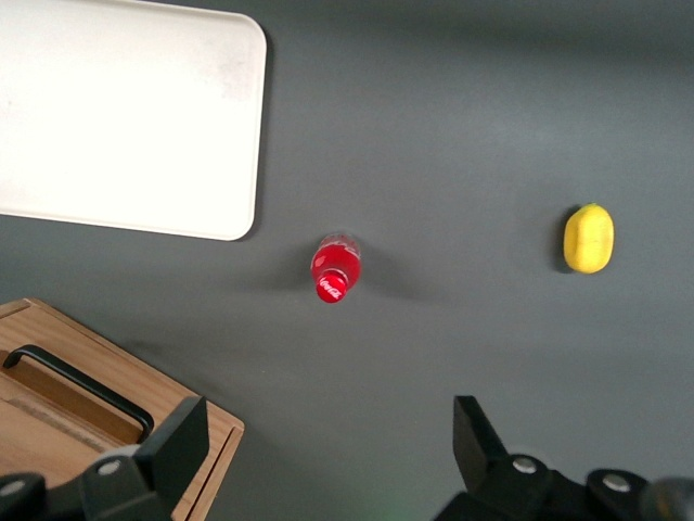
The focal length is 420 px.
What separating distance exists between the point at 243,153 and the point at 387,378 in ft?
1.171

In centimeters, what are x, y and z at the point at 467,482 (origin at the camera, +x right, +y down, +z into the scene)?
(3.3, 6.4, 11.9)

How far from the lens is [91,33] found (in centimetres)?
49.0

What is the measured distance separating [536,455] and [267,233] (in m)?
0.505

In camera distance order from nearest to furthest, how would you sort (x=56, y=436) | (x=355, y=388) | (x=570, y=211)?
1. (x=56, y=436)
2. (x=570, y=211)
3. (x=355, y=388)

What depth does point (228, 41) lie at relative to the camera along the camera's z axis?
0.493 meters

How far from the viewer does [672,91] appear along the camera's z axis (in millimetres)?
510

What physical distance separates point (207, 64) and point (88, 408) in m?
0.415

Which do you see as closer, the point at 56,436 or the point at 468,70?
the point at 56,436

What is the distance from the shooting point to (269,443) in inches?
23.83

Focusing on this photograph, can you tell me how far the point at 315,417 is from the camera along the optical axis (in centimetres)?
59.7

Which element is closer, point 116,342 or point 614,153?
point 614,153

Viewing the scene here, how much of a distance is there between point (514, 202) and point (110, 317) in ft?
1.835

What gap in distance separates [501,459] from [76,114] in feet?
1.971

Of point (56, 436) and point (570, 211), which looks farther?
point (570, 211)

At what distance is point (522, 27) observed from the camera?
1.619ft

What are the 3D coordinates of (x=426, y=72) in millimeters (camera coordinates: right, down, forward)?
(90, -228, 503)

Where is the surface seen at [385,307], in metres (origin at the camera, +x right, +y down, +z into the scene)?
(0.045, 0.063, 0.564)

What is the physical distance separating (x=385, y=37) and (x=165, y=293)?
42.9 centimetres

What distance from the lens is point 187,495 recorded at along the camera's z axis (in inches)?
17.02

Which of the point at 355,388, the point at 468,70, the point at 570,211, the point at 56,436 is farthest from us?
the point at 355,388

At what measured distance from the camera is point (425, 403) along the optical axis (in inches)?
23.38

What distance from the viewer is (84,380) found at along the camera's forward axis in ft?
1.436
